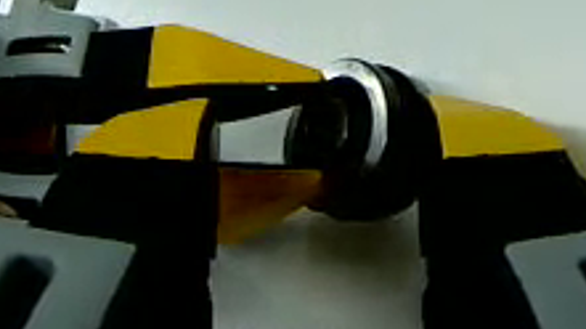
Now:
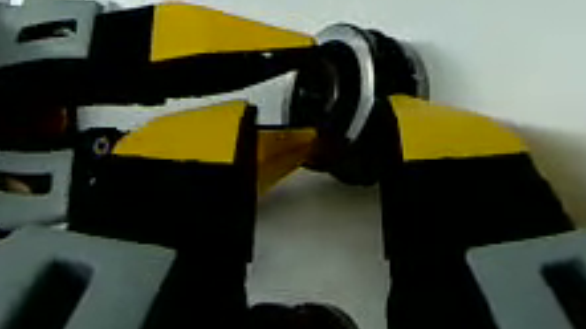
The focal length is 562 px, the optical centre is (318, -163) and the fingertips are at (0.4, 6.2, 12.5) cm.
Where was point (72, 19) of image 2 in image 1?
[66, 35]
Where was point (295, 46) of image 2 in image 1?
[302, 80]
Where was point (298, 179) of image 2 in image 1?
[298, 218]
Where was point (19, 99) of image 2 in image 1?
[6, 115]
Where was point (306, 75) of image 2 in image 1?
[311, 111]
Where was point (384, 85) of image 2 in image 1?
[398, 124]
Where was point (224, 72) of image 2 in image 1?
[222, 104]
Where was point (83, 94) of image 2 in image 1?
[72, 114]
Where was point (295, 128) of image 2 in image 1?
[299, 169]
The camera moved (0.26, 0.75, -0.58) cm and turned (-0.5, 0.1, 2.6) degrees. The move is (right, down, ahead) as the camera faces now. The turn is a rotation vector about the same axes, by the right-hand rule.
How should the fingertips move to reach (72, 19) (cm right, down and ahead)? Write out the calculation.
Match in image 1: (66, 35)
Lens distortion: too large to triangulate
Depth ≈ 15.7 cm
Right of the camera ≈ -7.7 cm
Down from the camera ≈ 5.7 cm
From the fingertips = (right, down, depth) - fingertips = (-7.7, 5.7, 15.7) - (0.4, 6.2, 12.5) = (-8.1, -0.5, 3.2) cm
Would the fingertips close on that exact spot? no
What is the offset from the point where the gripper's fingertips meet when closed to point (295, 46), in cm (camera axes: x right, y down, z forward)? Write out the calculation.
Match in image 1: (302, 80)
Lens distortion: too large to triangulate
Depth ≈ 14.1 cm
Right of the camera ≈ -0.6 cm
Down from the camera ≈ 5.5 cm
From the fingertips = (right, down, depth) - fingertips = (-0.6, 5.5, 14.1) - (0.4, 6.2, 12.5) = (-1.0, -0.7, 1.6) cm
Would the fingertips close on that exact spot? no
